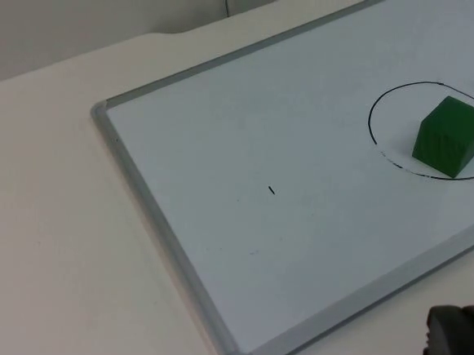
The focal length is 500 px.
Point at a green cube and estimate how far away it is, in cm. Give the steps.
Pixel: (449, 135)
Opposite edges: (434, 168), (466, 103)
Size in pixels = sqrt((466 - 434)^2 + (168 - 103)^2) = 72 px
Physical size ≈ 6.9 cm
Distance = focal length * physical size / size in pixels = 500 * 6.9 / 72 = 47.9 cm
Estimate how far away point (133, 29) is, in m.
0.72
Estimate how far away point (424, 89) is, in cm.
59.0
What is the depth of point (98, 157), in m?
0.56
